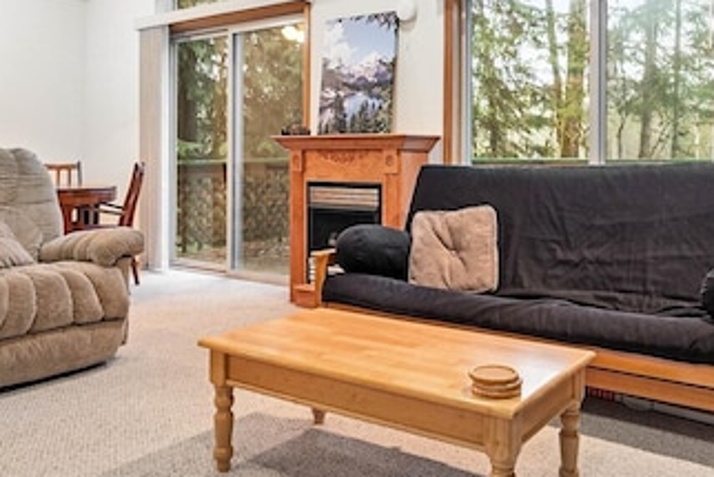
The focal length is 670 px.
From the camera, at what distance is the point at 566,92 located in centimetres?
363

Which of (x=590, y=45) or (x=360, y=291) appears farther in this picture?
(x=590, y=45)

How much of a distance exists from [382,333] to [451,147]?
2147mm

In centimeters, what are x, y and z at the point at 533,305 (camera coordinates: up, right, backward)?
(-24, 66, -245)

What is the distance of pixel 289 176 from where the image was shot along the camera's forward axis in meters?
5.02

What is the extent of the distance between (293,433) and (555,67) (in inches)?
96.9

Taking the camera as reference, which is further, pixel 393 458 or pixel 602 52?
pixel 602 52

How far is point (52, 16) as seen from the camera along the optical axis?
6.36 meters

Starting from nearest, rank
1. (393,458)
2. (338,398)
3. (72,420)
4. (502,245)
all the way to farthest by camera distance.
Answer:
(338,398)
(393,458)
(72,420)
(502,245)

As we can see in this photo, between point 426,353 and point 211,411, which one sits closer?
point 426,353

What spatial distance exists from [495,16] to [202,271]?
3242 millimetres

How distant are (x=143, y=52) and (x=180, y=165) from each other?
3.27 feet

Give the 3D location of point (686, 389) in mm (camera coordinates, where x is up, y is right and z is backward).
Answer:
(-473, 1039, -2046)

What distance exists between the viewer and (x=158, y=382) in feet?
9.84

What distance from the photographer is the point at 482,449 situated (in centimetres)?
155

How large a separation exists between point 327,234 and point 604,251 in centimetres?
213

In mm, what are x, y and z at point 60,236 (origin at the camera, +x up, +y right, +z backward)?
(27, -1435, -3551)

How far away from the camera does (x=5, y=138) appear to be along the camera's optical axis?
620 centimetres

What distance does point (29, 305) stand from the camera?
112 inches

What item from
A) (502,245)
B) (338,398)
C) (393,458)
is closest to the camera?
(338,398)

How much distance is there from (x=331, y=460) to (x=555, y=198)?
1558 millimetres

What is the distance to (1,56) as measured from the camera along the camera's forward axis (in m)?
6.11

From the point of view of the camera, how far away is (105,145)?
6.46 meters
